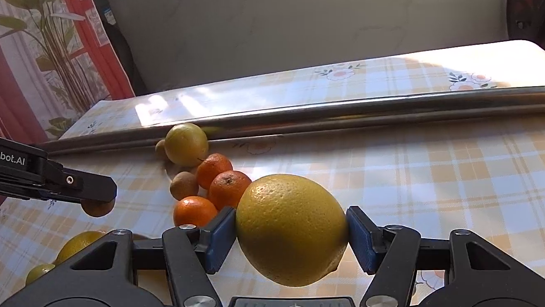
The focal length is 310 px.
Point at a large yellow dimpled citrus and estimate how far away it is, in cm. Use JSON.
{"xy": [291, 229], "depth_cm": 11.7}
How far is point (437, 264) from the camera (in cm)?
8.4
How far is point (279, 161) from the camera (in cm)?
29.7
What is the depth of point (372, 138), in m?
0.288
